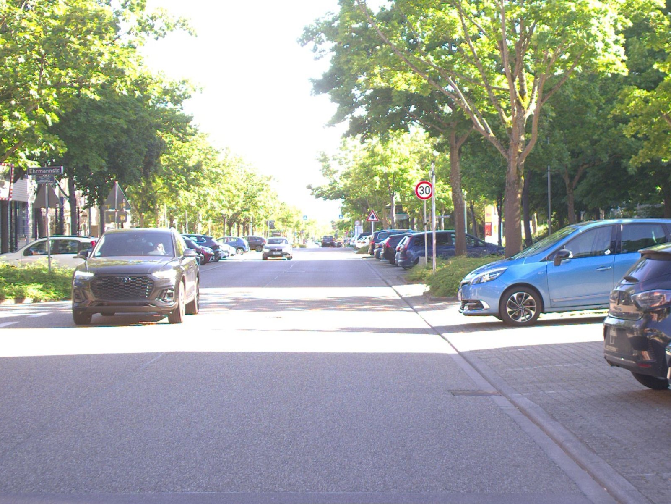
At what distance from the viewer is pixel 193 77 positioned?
40852 mm

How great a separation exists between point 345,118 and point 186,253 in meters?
20.9

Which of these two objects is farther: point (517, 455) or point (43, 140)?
point (43, 140)

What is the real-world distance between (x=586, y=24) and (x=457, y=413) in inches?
707

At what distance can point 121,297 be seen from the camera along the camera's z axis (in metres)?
24.2

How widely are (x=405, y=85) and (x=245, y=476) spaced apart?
31.4 metres

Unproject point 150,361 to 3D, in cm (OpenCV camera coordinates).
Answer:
(-222, 131, 1728)

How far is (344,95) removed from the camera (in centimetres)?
4586

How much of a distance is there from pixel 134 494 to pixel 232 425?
3011 mm

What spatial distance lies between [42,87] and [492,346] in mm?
19492

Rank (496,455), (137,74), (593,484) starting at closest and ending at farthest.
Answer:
(593,484)
(496,455)
(137,74)

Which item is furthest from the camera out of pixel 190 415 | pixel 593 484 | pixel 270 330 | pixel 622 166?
pixel 622 166

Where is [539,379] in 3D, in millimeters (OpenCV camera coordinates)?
(2164, 1351, 15263)

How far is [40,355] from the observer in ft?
61.4

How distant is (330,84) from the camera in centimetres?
4782

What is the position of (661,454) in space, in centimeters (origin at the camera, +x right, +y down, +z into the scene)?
(227, 140, 996)

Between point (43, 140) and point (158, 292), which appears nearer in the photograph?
point (158, 292)

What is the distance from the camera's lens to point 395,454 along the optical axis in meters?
10.2

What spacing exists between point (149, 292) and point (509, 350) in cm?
782

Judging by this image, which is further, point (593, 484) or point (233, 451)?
point (233, 451)

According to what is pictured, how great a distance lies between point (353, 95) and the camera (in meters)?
46.1

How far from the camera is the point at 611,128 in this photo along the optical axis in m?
49.6

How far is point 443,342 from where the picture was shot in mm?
21057
